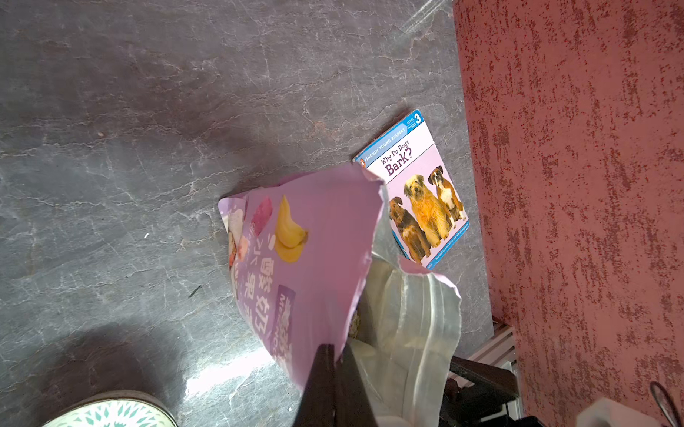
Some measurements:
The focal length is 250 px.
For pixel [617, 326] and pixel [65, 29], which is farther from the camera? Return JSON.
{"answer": "pixel [617, 326]"}
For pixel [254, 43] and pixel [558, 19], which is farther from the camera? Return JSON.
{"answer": "pixel [558, 19]"}
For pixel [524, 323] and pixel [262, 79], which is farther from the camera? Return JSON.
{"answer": "pixel [524, 323]"}
